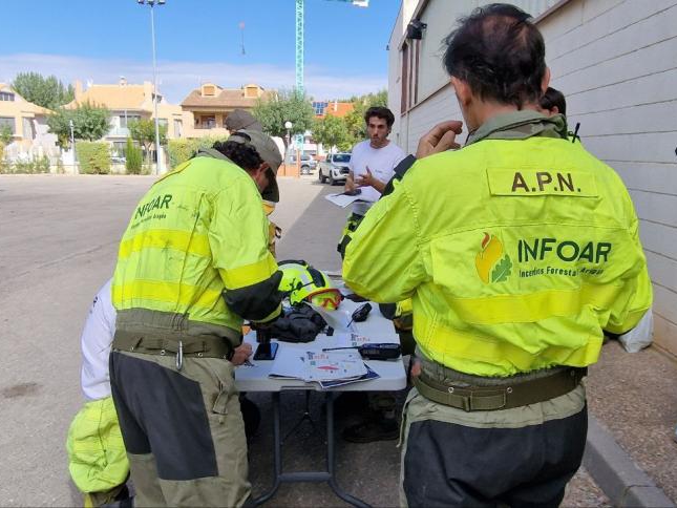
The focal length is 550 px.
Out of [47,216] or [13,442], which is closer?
[13,442]

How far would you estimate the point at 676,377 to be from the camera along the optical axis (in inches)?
156

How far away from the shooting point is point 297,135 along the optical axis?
49.6m

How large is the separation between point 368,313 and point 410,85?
59.0 feet

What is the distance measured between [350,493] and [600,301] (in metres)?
2.01

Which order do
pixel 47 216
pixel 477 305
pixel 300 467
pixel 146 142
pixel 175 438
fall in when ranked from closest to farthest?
pixel 477 305
pixel 175 438
pixel 300 467
pixel 47 216
pixel 146 142

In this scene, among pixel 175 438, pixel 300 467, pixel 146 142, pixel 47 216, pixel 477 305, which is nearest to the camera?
pixel 477 305

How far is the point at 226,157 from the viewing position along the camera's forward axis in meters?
2.45

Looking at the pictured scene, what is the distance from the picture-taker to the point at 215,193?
2127 mm

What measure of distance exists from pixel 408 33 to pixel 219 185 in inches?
695

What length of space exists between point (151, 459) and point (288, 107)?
46.3 metres

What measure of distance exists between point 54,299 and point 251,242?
5562 mm

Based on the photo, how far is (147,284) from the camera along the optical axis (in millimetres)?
2066

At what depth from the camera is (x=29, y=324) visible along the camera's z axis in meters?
5.75

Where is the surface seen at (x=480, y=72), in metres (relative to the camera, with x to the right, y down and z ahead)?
(0.36, -0.46, 1.37)

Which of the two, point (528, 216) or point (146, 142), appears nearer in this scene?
point (528, 216)

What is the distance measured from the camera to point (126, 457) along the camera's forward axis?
251 centimetres

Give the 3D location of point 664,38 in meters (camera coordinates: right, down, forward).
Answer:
(2.54, -1.68, 4.23)

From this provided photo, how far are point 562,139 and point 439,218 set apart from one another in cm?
41

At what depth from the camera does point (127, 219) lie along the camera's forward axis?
13.9 metres

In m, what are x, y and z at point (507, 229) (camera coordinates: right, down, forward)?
(0.40, -0.06, 1.29)

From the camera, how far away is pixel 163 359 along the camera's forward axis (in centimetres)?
205

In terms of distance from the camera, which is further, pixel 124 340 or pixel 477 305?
pixel 124 340
